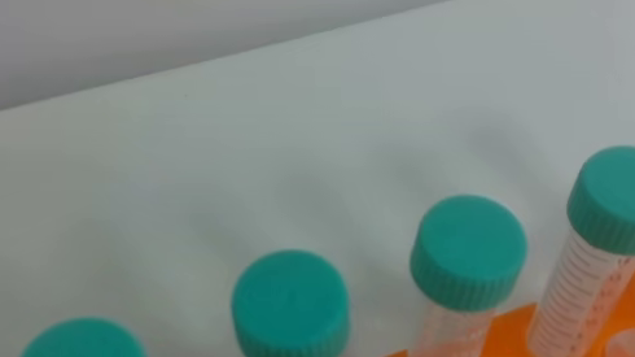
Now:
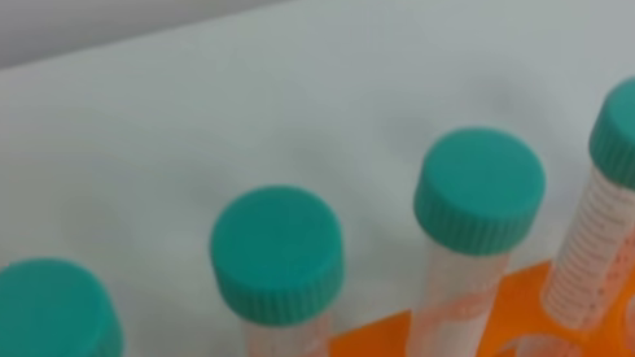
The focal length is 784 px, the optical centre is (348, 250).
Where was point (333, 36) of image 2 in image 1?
[333, 79]
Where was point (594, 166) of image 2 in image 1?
[571, 227]
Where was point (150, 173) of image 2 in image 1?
[160, 211]
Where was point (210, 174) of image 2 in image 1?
[217, 212]
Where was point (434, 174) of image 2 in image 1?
[429, 240]
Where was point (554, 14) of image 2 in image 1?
[541, 59]
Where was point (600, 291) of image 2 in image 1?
[580, 334]
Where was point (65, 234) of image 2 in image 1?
[80, 269]
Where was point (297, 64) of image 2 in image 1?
[299, 105]
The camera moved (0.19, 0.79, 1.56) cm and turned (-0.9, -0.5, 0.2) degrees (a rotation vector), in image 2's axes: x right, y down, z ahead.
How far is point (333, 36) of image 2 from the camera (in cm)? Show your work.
Same point in image 1: (333, 79)
Lens distortion: small
With the camera's turn undone = (333, 79) rotated by (0.9, 0.5, -0.2) degrees = (339, 66)
Parallax in y = 66 - 36 = 30 px
Pixels from centre = 66 - 250 = -184 px
Depth = (focal length * move down - pixels from centre * move ahead) / parallax = (784 * 0.79 - (-184) * 1.56) / 30 = (619.36 - (-287.04)) / 30 = 906.4 / 30 = 30.2 cm
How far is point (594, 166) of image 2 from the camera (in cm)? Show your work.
Same point in image 1: (571, 227)
Lens distortion: small
With the camera's turn undone = (571, 227) rotated by (0.9, 0.5, -0.2) degrees = (578, 214)
Parallax in y = 214 - 166 = 48 px
Pixels from centre = 214 - 250 = -36 px
Depth = (focal length * move down - pixels from centre * move ahead) / parallax = (784 * 0.79 - (-36) * 1.56) / 48 = (619.36 - (-56.16)) / 48 = 675.52 / 48 = 14.1 cm
